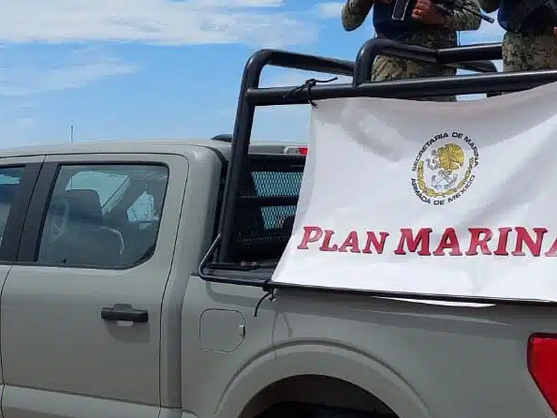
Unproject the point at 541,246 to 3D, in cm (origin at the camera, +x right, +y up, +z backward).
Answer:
(79, -11, -306)

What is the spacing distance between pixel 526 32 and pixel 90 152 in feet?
6.34

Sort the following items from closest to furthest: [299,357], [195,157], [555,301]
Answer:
[555,301]
[299,357]
[195,157]

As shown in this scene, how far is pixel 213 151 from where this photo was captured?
4175 millimetres

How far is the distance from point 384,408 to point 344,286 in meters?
0.43

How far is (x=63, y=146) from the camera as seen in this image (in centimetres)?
469

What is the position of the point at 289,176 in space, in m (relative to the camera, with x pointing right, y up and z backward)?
(0.05, 0.14, -4.50)

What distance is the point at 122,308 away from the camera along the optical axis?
158 inches

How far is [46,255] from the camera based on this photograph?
176 inches

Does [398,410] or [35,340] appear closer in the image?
[398,410]

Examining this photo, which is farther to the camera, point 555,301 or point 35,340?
point 35,340

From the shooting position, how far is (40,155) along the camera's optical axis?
4.71 meters

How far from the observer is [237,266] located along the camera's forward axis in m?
3.85

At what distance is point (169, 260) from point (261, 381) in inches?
26.7

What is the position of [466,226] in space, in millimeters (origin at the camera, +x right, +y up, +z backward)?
(601, -55, -3277)

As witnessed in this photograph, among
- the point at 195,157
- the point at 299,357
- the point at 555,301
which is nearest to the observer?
the point at 555,301

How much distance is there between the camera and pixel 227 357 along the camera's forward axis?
3.72m

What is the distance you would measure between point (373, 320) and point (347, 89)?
85cm

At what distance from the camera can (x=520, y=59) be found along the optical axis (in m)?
4.24

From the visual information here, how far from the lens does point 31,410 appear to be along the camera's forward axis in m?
4.36

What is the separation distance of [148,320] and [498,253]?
4.77 feet

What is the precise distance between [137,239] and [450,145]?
1.42m

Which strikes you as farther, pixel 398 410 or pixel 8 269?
pixel 8 269
